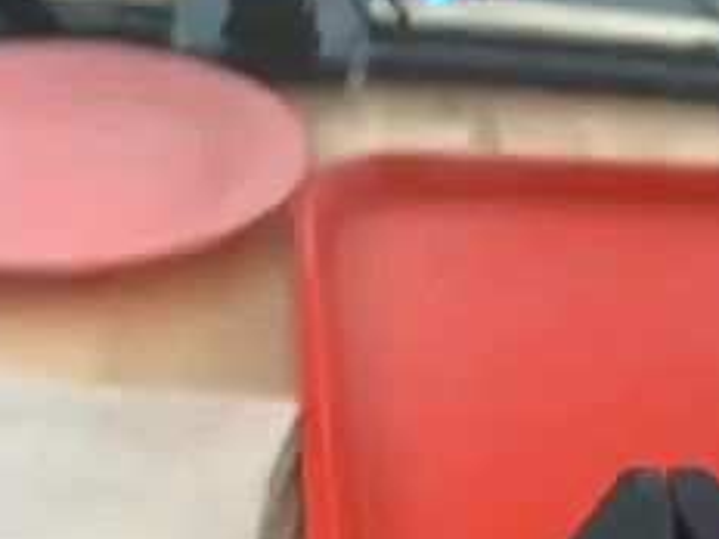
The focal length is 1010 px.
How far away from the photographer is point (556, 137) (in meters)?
0.647

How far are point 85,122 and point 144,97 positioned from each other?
0.039 m

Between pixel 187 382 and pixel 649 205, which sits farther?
pixel 649 205

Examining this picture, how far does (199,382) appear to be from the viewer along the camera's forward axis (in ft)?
1.400

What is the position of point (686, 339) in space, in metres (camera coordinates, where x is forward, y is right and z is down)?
(0.471, 0.159, 0.033)

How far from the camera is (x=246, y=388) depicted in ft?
1.392

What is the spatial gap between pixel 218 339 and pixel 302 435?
0.087 metres

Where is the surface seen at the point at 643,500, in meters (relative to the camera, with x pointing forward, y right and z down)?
(0.091, 0.027, 0.022)

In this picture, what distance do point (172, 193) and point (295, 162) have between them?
0.214 feet

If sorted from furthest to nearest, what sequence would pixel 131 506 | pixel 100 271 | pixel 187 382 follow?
pixel 100 271, pixel 187 382, pixel 131 506

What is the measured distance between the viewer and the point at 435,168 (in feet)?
1.857

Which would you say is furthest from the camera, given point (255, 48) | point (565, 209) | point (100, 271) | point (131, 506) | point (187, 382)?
point (255, 48)

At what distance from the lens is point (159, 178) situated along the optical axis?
56.7cm

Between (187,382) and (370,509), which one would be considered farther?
(187,382)

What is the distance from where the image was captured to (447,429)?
0.409 m

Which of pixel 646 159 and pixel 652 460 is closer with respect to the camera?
pixel 652 460

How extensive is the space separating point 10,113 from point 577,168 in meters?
0.317

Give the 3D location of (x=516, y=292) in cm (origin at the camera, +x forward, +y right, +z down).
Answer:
(49.6, 7.8, 1.1)

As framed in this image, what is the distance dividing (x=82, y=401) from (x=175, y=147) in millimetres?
225

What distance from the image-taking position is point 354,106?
26.23 inches

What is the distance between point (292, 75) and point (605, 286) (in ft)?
0.915

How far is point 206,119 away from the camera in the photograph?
61.8cm

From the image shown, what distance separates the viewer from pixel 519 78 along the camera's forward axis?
707 mm
